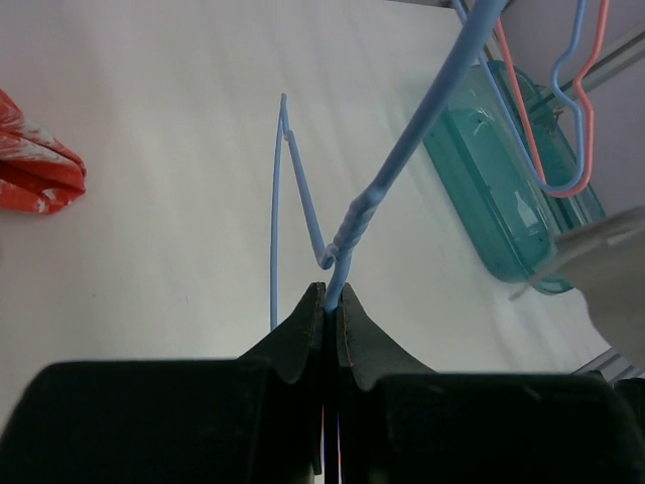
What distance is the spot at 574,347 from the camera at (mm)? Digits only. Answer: 643
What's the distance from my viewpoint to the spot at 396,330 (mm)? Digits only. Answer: 506
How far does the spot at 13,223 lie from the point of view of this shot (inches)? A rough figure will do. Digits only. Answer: 14
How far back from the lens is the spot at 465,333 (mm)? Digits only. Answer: 553
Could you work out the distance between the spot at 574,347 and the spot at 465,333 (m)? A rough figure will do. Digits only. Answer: 0.24
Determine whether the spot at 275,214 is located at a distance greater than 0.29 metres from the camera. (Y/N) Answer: Y
